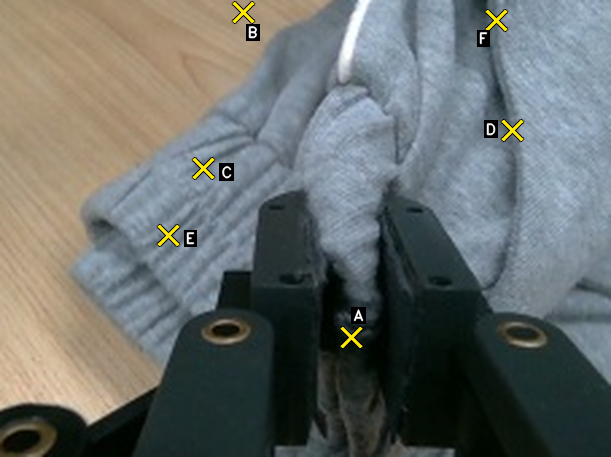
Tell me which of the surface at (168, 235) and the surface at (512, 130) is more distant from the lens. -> The surface at (168, 235)
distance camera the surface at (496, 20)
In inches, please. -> 5.6 inches
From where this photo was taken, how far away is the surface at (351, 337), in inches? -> 3.7 inches
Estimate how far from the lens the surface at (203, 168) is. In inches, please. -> 6.7 inches
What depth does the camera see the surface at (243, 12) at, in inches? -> 9.7 inches
